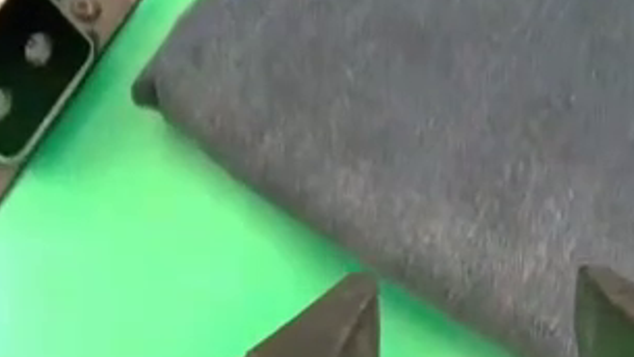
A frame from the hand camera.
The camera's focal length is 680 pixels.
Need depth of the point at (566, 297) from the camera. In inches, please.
6.7 inches from the camera.

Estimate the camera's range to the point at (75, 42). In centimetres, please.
That's 20.3 centimetres.

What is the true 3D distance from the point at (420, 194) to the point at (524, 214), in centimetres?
It's about 2.9 centimetres.

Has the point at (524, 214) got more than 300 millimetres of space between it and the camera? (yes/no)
No

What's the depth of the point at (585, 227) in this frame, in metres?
Looks like 0.176 metres.

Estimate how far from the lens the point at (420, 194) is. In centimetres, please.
Looks like 18.2 centimetres.

